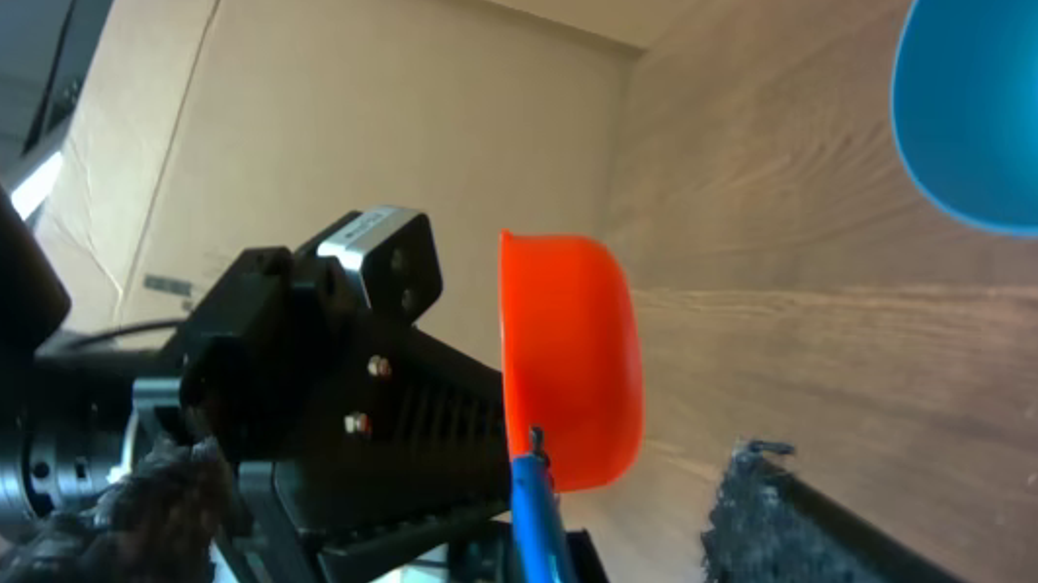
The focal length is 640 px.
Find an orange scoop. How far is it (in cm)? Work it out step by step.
Pixel: (566, 310)
Edge pixels: (563, 237), (579, 488)
Size in the image = sqrt((579 - 563)^2 + (488 - 237)^2) = 252 px
True size ≈ 5.8 cm
Distance = focal length * true size / size in the image = 640 * 5.8 / 252 = 14.7 cm
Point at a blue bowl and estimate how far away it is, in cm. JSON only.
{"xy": [999, 69], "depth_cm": 29.4}
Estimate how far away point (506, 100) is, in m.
1.012
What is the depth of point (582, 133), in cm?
103.4
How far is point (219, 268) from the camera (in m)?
0.938
